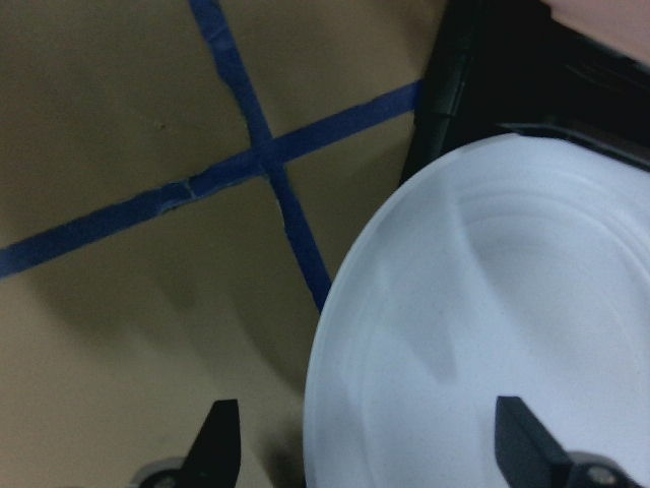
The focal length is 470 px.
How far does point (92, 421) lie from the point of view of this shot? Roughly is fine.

176 millimeters

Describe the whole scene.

A large white plate fills the lower right of the view, above a tan surface marked with crossing strips of blue tape. A black object sits behind the plate at the upper right, with part of something pale pink in the corner. Two dark gripper fingers show at the bottom edge.

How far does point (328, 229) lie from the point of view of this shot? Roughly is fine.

189 millimeters

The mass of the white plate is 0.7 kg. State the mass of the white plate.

The white plate has a mass of 0.7 kg.

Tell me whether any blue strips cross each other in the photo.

Yes, they do.

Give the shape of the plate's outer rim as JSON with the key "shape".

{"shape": "round"}

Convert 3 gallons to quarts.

12 quarts

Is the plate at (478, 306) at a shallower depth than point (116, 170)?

No

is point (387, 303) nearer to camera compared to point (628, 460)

Yes

